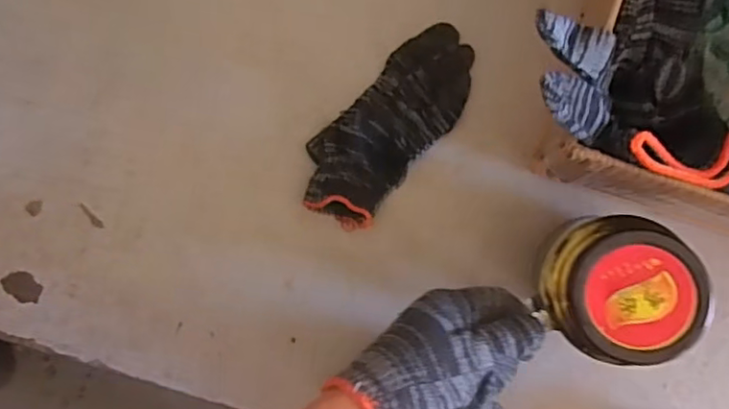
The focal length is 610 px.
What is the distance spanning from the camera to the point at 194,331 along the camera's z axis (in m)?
0.516

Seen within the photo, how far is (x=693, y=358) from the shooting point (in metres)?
0.451

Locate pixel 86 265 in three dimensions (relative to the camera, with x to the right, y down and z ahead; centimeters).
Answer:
(-24.1, 5.3, 52.9)

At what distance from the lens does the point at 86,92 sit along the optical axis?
541 millimetres

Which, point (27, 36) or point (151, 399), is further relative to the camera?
point (151, 399)

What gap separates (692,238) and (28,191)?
0.558 meters

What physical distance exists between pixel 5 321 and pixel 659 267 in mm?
536

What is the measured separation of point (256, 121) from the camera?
1.676 ft

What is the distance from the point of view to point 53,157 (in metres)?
0.546

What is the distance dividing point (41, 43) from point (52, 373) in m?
0.808

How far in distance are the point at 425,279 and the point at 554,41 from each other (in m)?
0.241

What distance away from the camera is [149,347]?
1.696 feet

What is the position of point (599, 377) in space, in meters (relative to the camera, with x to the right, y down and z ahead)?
(0.179, 0.132, 0.467)

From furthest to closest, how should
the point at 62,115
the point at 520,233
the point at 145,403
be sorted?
1. the point at 145,403
2. the point at 62,115
3. the point at 520,233

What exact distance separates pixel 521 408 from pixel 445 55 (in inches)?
11.02

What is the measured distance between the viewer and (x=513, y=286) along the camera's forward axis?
0.472m

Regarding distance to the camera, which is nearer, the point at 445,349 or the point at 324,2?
the point at 445,349

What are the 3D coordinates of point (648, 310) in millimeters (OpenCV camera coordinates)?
(151, 56, 323)

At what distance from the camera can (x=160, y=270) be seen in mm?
518

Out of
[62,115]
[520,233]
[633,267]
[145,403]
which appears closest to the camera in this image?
[633,267]

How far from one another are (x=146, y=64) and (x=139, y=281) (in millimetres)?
188

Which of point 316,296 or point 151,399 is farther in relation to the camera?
point 151,399

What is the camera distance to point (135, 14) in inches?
20.87
